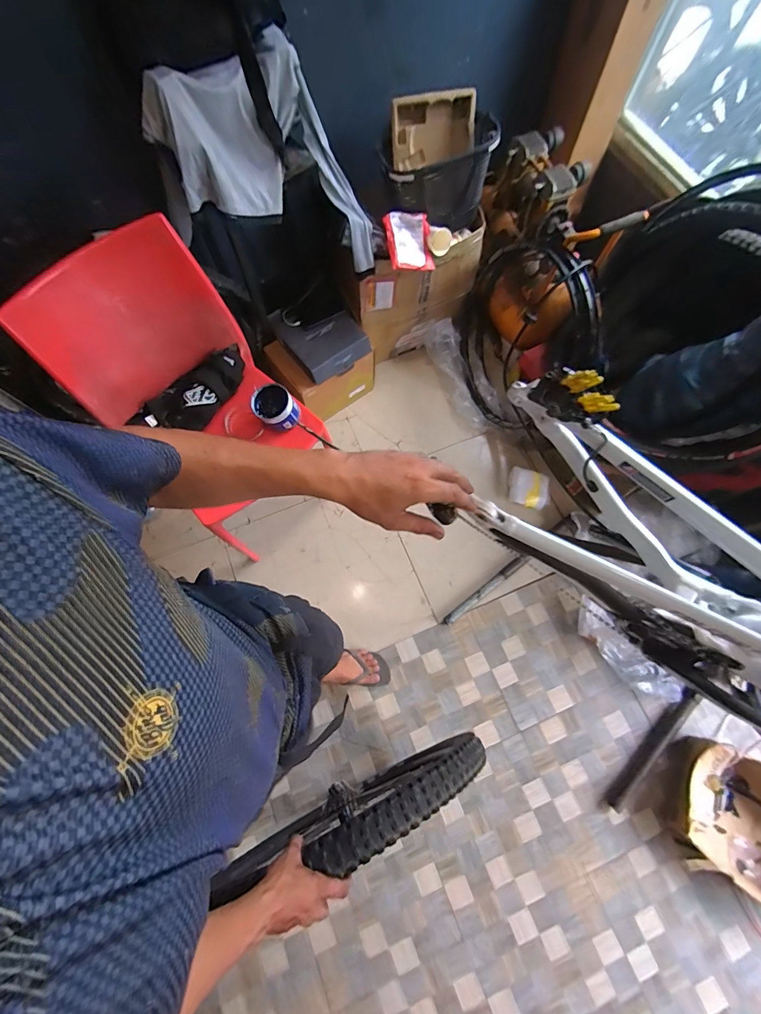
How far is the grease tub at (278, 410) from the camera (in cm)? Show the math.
Edge pixels: (259, 388), (294, 427)
Physical span ≈ 13.6 cm
Span in the image = √((294 − 259)² + (427 − 388)²) = 52 px
Focal length ≈ 400 px
Distance from the camera = focal length × physical span / span in the image = 400 × 13.6 / 52 = 104.6 cm
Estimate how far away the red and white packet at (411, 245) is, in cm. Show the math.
Edge pixels: (408, 213), (408, 271)
Physical span ≈ 16.9 cm
Span in the image = 271 − 213 = 58 px
Distance from the camera = focal length × physical span / span in the image = 400 × 16.9 / 58 = 116.6 cm
